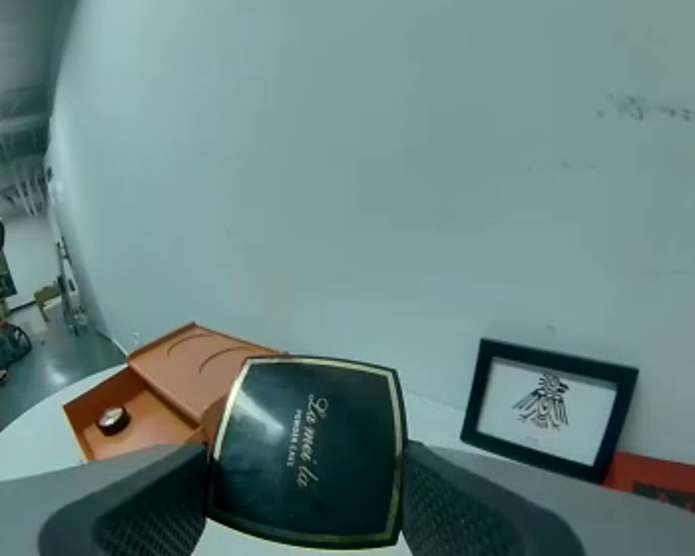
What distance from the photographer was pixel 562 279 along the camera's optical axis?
9.77 inches

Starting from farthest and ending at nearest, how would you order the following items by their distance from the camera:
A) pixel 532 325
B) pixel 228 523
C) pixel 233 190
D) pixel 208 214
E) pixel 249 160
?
pixel 208 214 → pixel 233 190 → pixel 249 160 → pixel 532 325 → pixel 228 523

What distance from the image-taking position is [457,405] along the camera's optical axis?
0.350m

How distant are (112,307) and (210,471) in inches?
83.82

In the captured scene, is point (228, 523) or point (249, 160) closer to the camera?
point (228, 523)

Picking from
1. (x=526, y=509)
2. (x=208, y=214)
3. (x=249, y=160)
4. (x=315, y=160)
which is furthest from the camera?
(x=208, y=214)

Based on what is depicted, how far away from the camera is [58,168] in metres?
1.736

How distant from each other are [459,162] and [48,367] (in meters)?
3.417

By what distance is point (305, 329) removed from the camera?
0.481 meters

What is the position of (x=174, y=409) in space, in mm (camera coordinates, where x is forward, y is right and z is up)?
(370, -250, -193)

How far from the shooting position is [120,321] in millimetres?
1562

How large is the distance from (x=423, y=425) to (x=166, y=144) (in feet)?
2.421

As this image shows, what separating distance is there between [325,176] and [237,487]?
34.9 cm

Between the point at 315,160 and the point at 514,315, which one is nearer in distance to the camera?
the point at 514,315

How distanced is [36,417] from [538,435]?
75.8cm

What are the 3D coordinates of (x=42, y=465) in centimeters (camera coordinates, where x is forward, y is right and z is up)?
(24.6, -42.1, -26.4)

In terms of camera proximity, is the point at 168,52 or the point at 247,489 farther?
the point at 168,52

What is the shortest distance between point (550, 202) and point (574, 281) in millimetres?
71

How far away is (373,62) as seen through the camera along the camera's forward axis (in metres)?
0.284

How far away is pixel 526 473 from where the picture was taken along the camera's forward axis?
65 millimetres

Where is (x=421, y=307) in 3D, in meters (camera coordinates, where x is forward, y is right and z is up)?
(0.345, 0.085, -0.034)

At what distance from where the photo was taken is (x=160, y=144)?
1.981 ft

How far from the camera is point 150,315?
3.449ft
